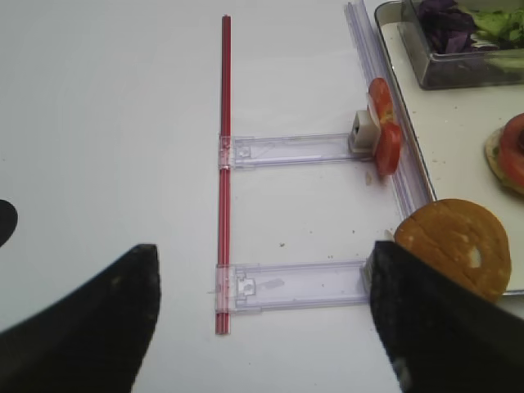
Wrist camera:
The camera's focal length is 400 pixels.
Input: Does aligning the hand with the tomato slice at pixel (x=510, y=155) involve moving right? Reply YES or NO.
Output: YES
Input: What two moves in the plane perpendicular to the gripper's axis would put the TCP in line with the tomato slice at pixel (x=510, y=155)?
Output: 22.1cm right, 4.2cm down
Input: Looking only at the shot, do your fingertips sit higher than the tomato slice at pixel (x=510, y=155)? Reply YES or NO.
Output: NO
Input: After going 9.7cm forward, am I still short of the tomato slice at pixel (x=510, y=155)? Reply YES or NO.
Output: YES
